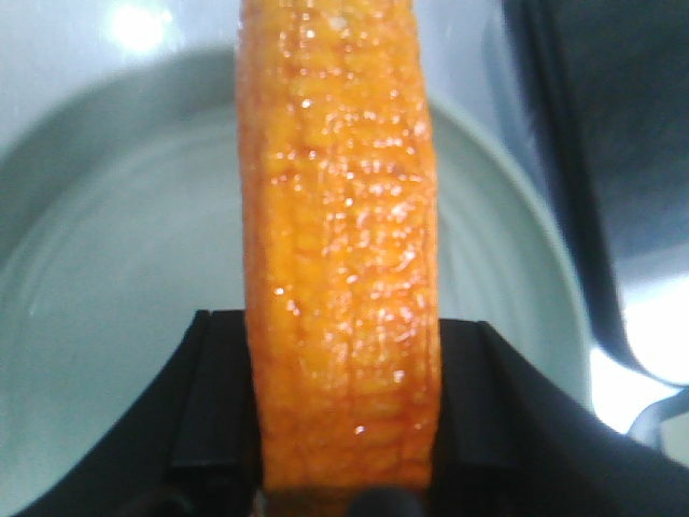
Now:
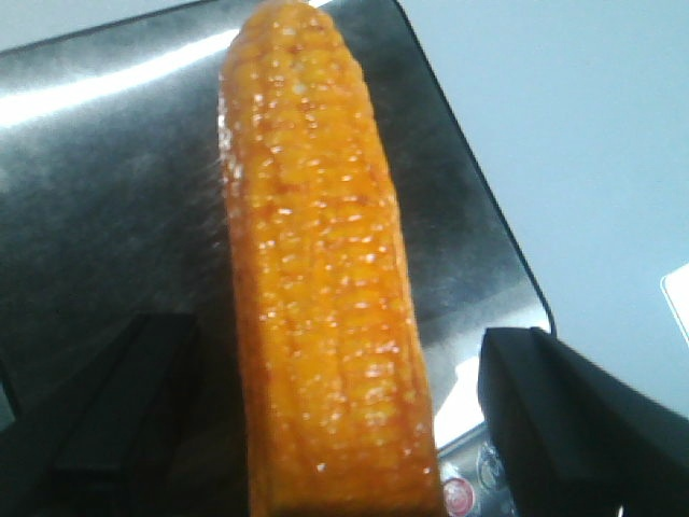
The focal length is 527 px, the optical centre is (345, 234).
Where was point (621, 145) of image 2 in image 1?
out of view
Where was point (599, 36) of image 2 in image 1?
out of view
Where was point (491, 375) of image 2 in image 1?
on the gripper
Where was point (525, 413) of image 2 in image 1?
on the gripper
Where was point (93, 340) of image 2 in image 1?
[643, 159]
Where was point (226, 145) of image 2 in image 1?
moved
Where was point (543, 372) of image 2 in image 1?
on the gripper
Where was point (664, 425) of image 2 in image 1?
on the gripper
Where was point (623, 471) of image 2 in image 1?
on the gripper
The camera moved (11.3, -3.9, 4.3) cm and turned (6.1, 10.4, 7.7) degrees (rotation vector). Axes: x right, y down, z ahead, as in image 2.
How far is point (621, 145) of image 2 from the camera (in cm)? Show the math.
Same point in image 1: out of view, so can't triangulate
Depth ≈ 22.6 cm
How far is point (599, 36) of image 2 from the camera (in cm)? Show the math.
Same point in image 1: out of view, so can't triangulate
Depth ≈ 23.6 cm
